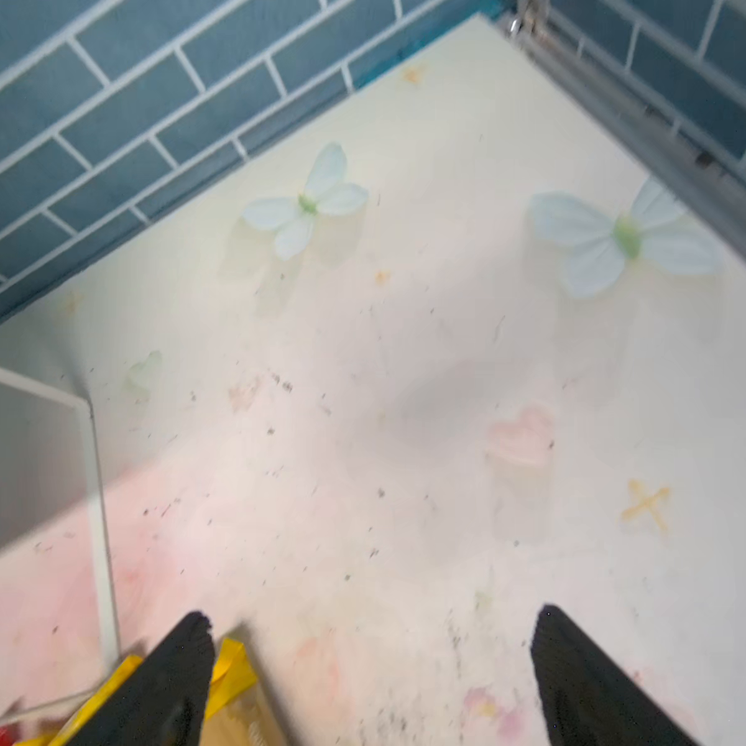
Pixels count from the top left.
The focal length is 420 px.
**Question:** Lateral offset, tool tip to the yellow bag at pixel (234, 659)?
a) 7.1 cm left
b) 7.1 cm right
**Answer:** a

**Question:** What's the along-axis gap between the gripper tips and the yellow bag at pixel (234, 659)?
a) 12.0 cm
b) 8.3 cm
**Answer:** b

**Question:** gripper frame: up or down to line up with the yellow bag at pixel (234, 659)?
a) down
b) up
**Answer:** a

